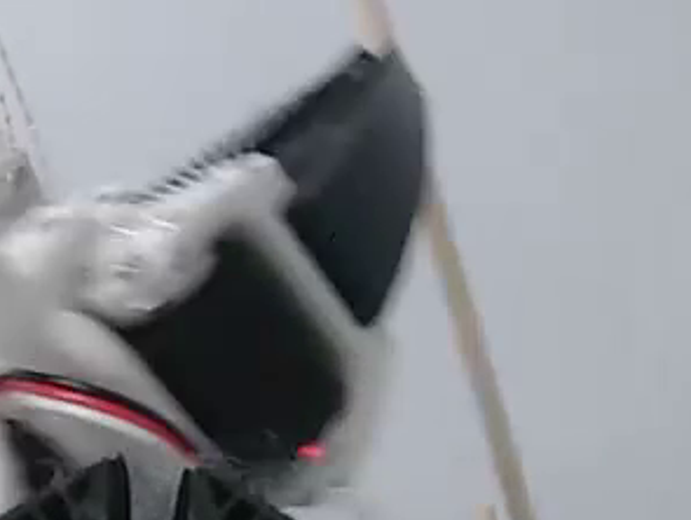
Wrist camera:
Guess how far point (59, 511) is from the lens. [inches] 4.5 in
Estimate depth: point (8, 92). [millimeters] 622 mm
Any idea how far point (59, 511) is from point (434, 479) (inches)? 19.6 in
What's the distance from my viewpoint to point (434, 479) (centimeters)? 59.6 cm
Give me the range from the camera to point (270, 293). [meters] 0.164 m
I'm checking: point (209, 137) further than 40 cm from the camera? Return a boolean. true
